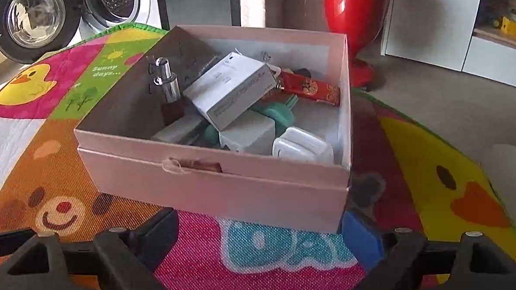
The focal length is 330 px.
- If an object at the centre and the chrome fitting were listed from left to right, would the chrome fitting be listed before or after the centre object?
- Before
- In photo terms, if a rope tied to the chrome fitting is pulled rightwards, does the chrome fitting move toward the centre or away from the centre?
- Toward the centre
- To look directly at the red bin near (x=355, y=3), should a person sharing the camera's viewpoint turn left or right?
- Right
